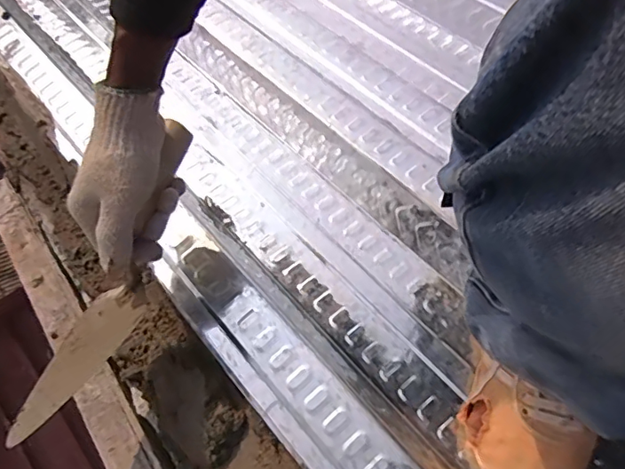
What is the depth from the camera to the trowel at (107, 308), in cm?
48.4
